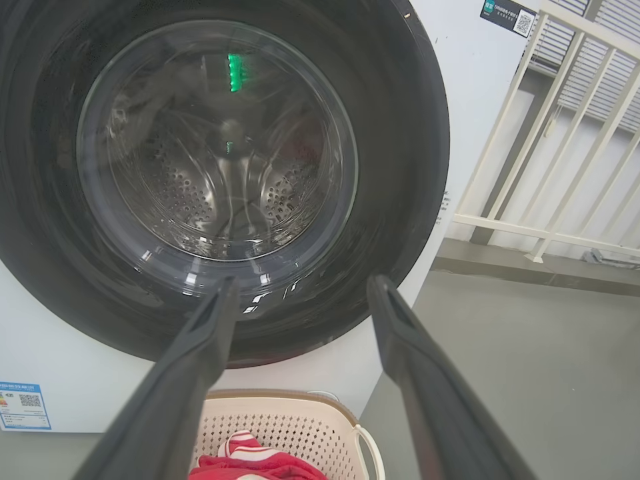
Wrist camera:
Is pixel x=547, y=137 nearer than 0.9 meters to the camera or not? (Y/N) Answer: N
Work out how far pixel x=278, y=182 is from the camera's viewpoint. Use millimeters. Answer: about 403 millimeters
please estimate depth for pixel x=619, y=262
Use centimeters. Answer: about 193 centimeters
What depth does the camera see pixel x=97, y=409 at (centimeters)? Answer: about 46 centimeters
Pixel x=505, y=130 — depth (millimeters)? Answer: about 1521 millimeters
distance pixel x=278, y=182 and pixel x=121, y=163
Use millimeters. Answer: about 182 millimeters
